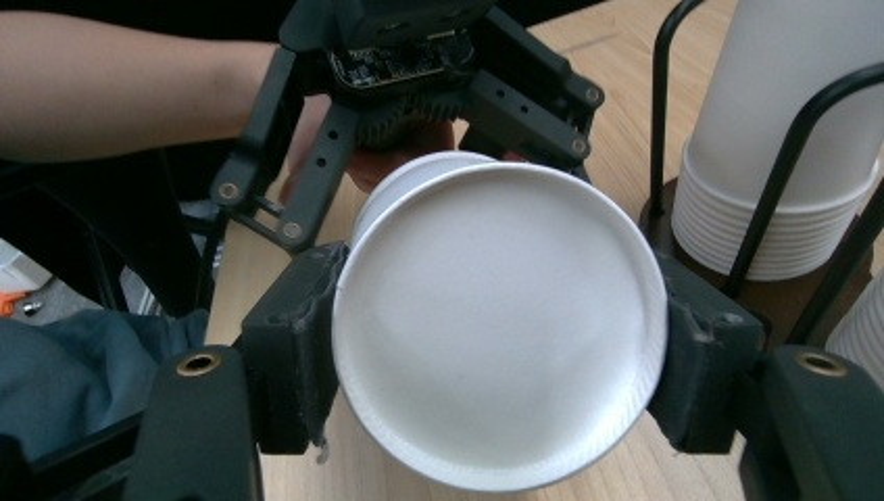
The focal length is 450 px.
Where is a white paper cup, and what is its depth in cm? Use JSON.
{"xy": [501, 335], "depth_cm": 8.0}
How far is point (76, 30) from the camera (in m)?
0.247
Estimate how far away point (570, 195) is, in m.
0.073
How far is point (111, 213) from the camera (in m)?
0.390
